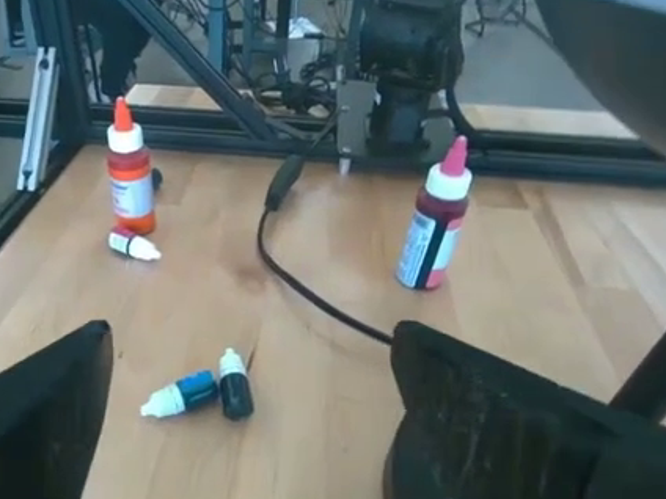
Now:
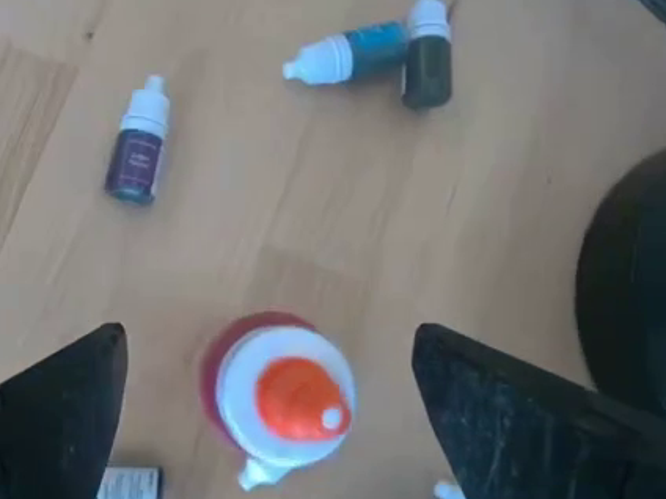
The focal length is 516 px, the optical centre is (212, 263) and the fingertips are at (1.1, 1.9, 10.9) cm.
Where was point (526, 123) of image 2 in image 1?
[318, 414]
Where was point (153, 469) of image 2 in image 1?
out of view
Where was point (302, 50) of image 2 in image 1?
[151, 396]
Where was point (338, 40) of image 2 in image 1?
[171, 387]
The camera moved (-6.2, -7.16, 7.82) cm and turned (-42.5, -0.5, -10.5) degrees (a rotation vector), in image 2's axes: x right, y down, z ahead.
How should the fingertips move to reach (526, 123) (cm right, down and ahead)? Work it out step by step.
Same point in image 1: (318, 414)
Lens distortion: small
Without the rotation = (318, 414) rotated by (42.5, 0.5, 10.5) degrees = (336, 31)
Disparity in x = 336 − 526 = -190 px
Pixels from centre = 336 − 212 = 124 px
Depth = (focal length × move right − pixels from centre × move ahead) / disparity = (516 × (-6.2) − 124 × 7.82) / (-190) = (-3199.2 − 969.68) / (-190) = -4168.88 / (-190) = 21.9 cm
Right of the camera ≈ 13.5 cm
Down from the camera ≈ -6.0 cm
From the fingertips = (right, down, depth) − fingertips = (13.5, -6.0, 21.9) − (1.1, 1.9, 10.9) = (12.4, -7.9, 11.0) cm
If I closed now, would that point be between the fingertips? no
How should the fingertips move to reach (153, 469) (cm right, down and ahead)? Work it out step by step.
Same point in image 1: out of view, so can't triangulate
Estimated depth ≈ 17.4 cm
Right of the camera = (x − centre x) × depth / focal length = (153 − 212) × 17.4 / 516 = -2.0 cm
Down from the camera = (y − centre y) × depth / focal length = (469 − 263) × 17.4 / 516 = 6.9 cm
From the fingertips = (right, down, depth) − fingertips = (-2.0, 6.9, 17.4) − (1.1, 1.9, 10.9) = (-3.1, 5.0, 6.5) cm
If I closed now, would that point be between the fingertips? no
